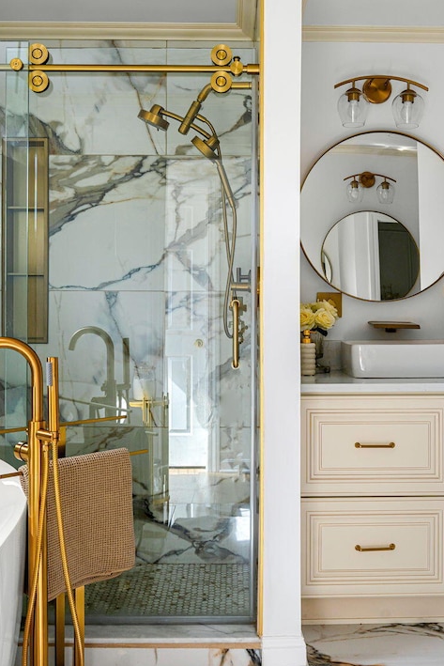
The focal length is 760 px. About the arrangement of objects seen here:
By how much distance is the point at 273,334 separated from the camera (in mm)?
2524

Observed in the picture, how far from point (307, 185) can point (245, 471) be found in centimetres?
143

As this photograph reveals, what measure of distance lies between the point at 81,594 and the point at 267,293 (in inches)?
44.1

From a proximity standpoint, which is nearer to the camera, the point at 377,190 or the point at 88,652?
the point at 88,652

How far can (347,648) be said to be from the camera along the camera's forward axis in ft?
8.80

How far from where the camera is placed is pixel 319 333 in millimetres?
3397

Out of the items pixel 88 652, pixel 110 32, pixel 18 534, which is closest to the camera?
pixel 18 534

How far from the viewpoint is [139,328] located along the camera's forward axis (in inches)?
102

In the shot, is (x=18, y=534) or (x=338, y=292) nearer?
(x=18, y=534)

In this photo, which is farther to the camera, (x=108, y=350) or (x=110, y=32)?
(x=110, y=32)

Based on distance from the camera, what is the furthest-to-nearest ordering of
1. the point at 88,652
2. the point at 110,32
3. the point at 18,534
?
the point at 110,32 → the point at 88,652 → the point at 18,534

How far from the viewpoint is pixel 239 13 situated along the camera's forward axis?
311cm

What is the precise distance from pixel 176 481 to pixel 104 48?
1.49 metres

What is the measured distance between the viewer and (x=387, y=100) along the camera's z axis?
342 centimetres

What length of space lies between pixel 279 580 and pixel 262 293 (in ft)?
3.13

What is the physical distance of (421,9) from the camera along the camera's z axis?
3138 millimetres

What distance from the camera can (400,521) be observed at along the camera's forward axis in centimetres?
280

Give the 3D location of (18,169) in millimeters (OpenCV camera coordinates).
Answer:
(-683, -549, 2563)

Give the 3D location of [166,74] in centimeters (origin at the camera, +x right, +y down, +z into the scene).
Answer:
(-19, -88, 257)

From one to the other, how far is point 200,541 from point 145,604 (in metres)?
0.29

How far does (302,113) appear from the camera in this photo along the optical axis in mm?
3421

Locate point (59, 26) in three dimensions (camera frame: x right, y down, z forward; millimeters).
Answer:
(-710, -1339, 3317)

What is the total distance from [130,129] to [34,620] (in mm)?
1548
